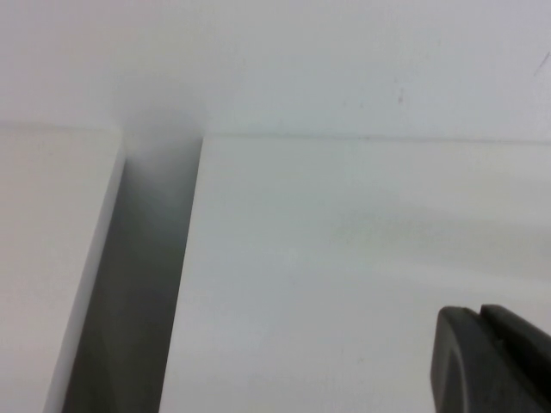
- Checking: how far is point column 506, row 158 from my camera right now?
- About 59.6cm.
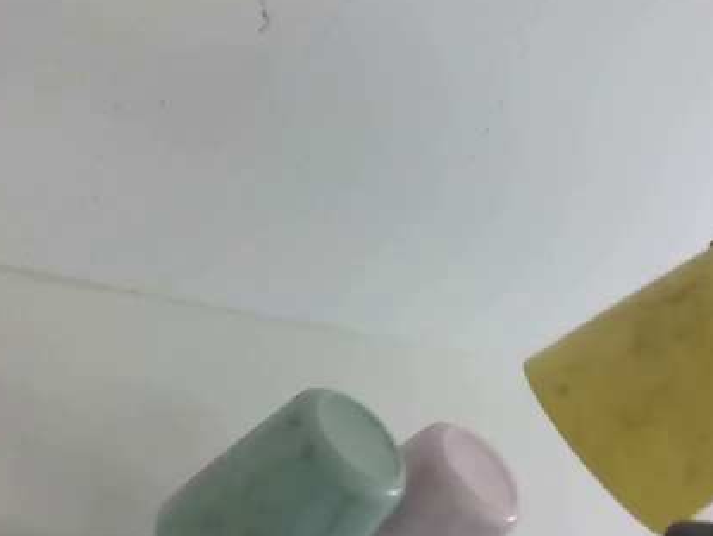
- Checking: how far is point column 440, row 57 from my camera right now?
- About 63.2cm.
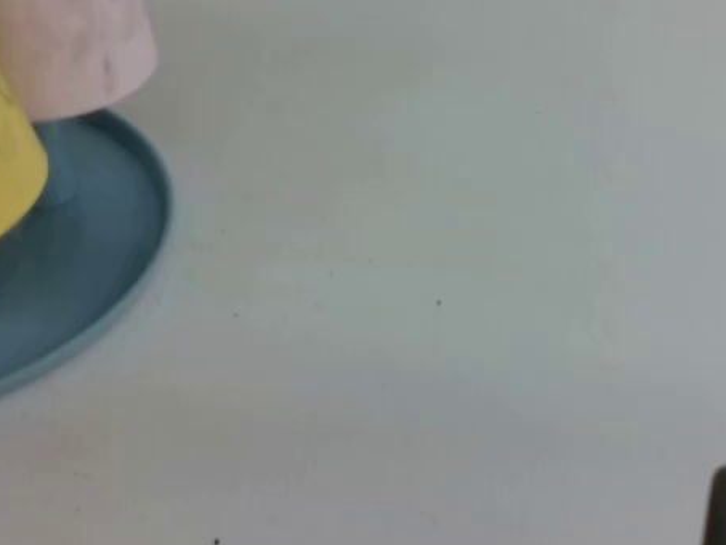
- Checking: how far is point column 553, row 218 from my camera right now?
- About 38.8cm.
